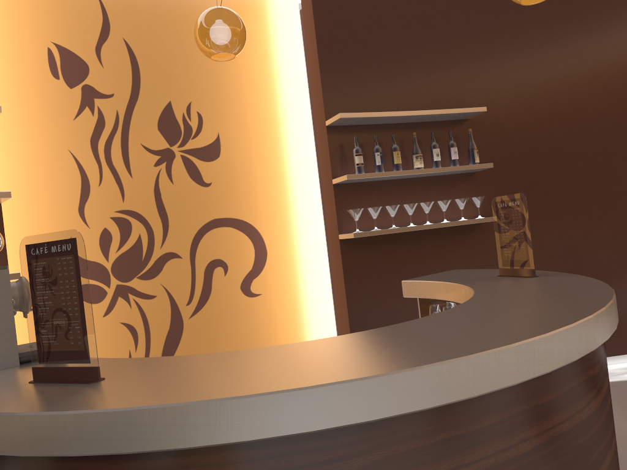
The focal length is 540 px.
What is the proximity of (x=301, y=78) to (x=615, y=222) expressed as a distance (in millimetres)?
3021

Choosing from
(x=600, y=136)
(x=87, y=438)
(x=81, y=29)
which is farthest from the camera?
(x=600, y=136)

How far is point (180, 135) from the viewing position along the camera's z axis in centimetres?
432

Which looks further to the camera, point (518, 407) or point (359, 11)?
point (359, 11)

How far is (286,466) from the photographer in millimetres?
1209

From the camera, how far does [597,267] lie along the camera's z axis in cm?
466

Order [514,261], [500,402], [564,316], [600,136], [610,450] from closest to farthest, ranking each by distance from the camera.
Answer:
[500,402] < [564,316] < [610,450] < [514,261] < [600,136]

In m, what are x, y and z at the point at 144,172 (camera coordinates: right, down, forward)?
(-1.30, -0.48, 4.17)

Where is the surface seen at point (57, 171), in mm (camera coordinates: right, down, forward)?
(-1822, -455, 3861)

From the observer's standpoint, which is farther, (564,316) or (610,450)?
(610,450)

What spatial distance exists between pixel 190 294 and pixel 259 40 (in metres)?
2.27

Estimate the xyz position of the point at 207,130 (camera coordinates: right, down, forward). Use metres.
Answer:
(-0.86, -0.85, 4.44)

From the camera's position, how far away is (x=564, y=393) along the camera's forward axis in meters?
1.52

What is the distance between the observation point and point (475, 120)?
452 cm

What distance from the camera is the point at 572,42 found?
4662mm

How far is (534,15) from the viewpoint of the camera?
15.2 feet

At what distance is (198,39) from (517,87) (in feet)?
9.35

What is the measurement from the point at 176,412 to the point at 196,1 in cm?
408

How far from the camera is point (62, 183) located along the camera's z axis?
387 centimetres

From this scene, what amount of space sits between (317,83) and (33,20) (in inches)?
81.4

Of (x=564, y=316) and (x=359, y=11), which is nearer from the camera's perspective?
(x=564, y=316)

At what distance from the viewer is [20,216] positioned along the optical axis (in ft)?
12.2

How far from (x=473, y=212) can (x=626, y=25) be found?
214 centimetres
